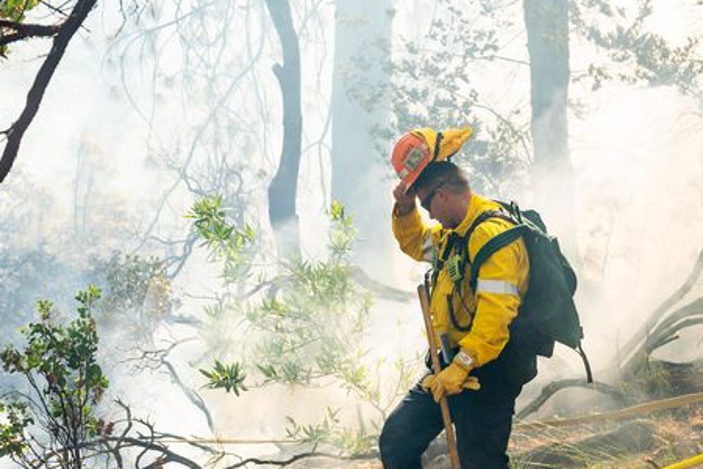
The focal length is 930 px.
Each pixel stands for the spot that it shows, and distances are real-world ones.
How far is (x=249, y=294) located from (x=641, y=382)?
372 cm

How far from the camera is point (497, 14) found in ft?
73.3

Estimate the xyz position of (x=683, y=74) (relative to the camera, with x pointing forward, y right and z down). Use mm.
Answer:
(15383, 5636, -2723)

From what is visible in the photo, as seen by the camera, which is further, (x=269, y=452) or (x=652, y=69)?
(x=652, y=69)

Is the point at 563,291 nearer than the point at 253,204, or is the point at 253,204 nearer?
the point at 563,291

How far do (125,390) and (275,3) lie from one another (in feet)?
29.2

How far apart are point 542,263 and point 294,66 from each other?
1576 cm

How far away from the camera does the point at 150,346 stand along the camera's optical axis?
15.3 m

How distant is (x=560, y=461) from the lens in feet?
20.9

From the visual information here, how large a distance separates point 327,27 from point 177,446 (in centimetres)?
1950

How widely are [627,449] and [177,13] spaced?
23.1 meters

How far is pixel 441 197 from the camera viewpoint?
4.67 metres

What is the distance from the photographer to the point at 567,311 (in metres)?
4.45

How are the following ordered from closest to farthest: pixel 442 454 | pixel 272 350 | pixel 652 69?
1. pixel 442 454
2. pixel 272 350
3. pixel 652 69

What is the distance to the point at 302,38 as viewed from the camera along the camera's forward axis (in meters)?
31.8

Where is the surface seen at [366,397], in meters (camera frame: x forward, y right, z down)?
(7.35, 0.13, 1.29)

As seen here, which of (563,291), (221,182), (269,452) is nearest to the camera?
(563,291)

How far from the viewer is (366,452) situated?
22.6ft

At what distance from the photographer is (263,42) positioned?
1138 inches

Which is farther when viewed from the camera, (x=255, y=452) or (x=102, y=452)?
(x=255, y=452)

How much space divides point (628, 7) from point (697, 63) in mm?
1686

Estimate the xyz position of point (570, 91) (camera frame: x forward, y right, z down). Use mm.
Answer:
(19283, 4621, -3002)

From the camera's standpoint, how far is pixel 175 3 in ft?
93.0
